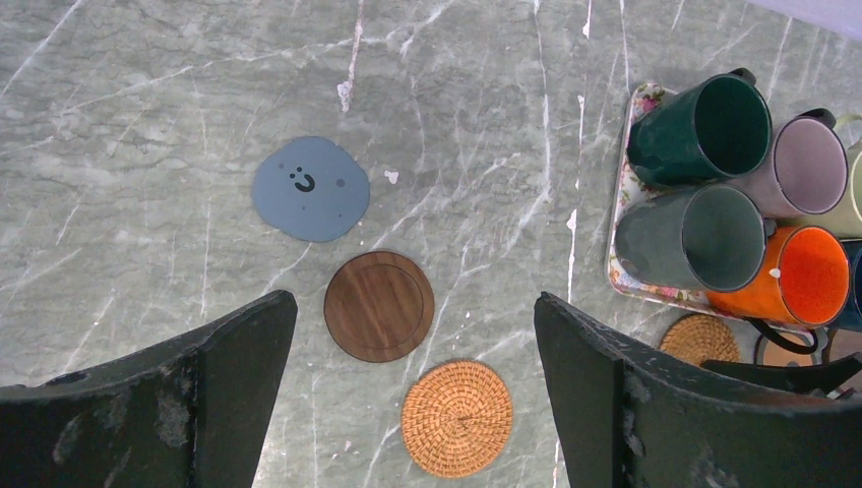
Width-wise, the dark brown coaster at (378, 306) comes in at 9.0 centimeters.
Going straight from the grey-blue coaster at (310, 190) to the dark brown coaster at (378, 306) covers 10.8 centimeters.
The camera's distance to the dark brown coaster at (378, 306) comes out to 35.8 centimeters.
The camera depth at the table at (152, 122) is 32.4 centimeters.
